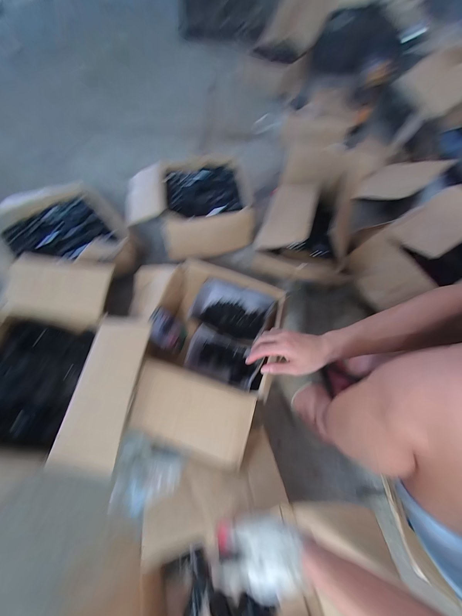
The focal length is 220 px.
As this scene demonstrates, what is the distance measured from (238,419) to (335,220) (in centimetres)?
79.5

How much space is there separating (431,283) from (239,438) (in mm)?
581

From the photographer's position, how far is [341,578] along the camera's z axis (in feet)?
0.895

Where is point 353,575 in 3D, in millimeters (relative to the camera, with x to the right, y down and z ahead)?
(157, 343, 280)

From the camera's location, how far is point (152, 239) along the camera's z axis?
2.413ft

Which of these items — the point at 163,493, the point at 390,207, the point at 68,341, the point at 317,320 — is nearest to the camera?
the point at 163,493

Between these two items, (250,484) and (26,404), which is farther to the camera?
(26,404)

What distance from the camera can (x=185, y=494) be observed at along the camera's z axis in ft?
1.336

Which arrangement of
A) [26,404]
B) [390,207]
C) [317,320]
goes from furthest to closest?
[390,207]
[317,320]
[26,404]

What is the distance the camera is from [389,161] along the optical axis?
41.24 inches

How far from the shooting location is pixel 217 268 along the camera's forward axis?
648 millimetres

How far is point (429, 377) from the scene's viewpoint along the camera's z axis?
0.213 meters

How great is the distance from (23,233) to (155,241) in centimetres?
43.1

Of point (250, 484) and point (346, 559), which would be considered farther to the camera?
point (250, 484)

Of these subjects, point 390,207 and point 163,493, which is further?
point 390,207

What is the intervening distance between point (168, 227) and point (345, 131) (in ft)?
3.759

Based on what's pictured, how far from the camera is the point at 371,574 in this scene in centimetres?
28.9

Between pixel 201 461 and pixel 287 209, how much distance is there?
2.736 feet

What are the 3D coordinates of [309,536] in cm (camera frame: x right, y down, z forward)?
(11.9, 34.4, 32.9)

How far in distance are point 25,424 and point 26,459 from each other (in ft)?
0.236

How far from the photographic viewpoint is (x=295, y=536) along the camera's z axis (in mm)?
314

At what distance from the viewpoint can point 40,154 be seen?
153.0cm

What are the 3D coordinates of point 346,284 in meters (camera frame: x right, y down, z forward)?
(0.356, -0.072, 0.674)
